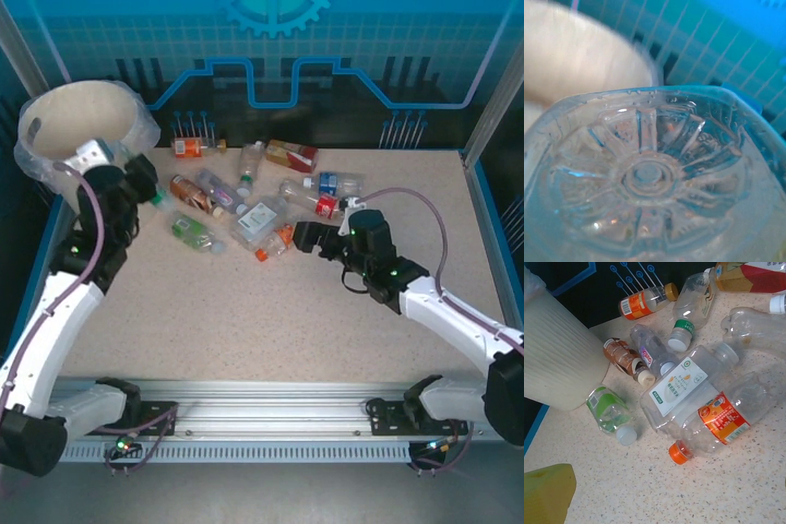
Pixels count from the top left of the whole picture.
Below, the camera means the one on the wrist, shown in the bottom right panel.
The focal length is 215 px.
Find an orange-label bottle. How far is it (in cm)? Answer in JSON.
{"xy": [644, 302], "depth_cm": 52.3}
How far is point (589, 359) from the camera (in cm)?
50.7
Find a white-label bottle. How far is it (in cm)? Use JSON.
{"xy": [676, 389], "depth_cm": 32.0}
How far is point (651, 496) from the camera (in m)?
0.32
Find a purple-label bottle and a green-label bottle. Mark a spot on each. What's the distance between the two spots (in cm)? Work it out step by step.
Purple-label bottle: at (651, 352), depth: about 39.3 cm
Green-label bottle: at (607, 411), depth: about 37.7 cm
Gap in the image plane: about 13.1 cm
Depth gap = 39.3 - 37.7 = 1.6 cm
Total distance = sqrt(gap in the image plane^2 + depth gap^2) = sqrt(13.1^2 + 1.6^2) = 13.2 cm
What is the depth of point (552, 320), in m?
0.43
